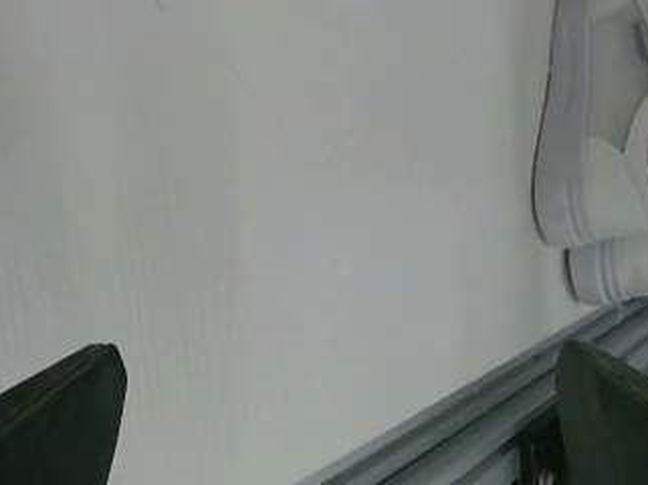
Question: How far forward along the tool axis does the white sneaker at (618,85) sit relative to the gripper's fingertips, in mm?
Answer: 338 millimetres

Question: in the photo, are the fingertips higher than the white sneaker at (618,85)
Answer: No

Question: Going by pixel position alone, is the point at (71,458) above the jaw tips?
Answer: No

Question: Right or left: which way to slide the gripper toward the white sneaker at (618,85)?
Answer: Right

